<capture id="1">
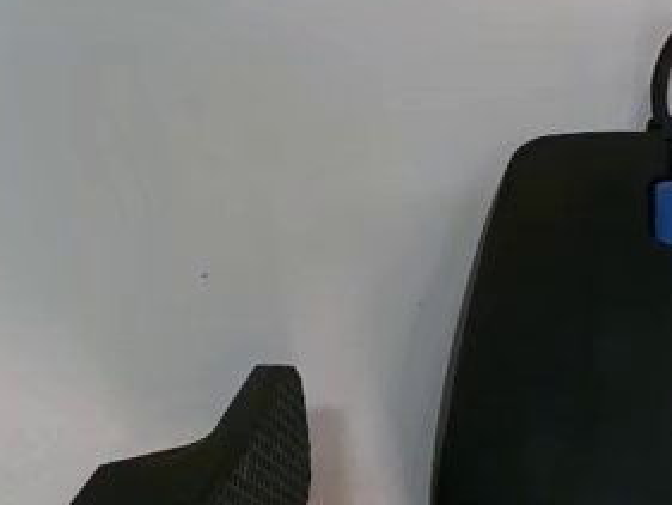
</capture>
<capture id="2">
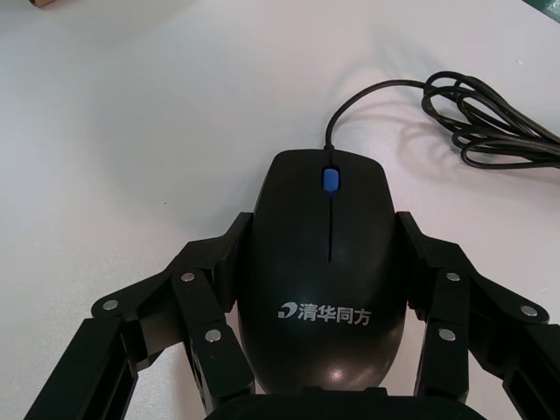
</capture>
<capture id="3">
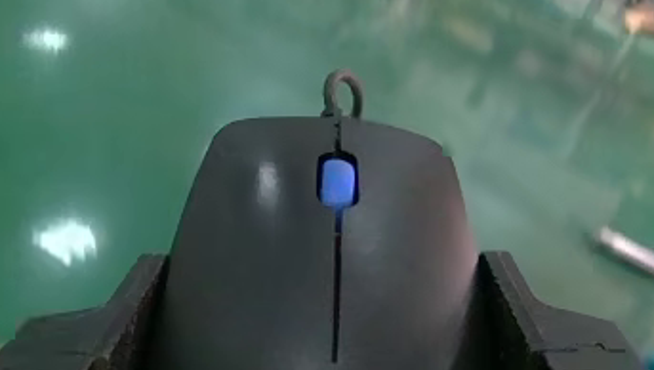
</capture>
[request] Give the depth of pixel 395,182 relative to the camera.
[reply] 14.5 cm
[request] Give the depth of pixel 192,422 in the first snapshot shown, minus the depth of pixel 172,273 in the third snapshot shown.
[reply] 2.7 cm
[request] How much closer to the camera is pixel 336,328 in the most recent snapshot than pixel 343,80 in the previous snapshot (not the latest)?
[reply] 10.1 cm
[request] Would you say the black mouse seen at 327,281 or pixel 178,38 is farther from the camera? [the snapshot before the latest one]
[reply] pixel 178,38
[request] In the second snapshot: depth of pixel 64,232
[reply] 17.2 cm
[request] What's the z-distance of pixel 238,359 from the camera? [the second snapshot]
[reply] 8.1 cm
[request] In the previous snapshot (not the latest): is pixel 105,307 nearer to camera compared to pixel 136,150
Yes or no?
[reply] yes
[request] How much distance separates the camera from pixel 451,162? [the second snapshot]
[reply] 20.2 cm
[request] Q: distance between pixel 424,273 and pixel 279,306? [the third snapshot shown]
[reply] 2.5 cm
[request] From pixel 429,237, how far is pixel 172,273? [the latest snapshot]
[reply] 4.5 cm
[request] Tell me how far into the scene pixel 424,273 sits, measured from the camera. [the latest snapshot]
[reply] 13.7 cm
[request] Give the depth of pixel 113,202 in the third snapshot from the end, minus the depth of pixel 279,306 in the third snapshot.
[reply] 6.6 cm
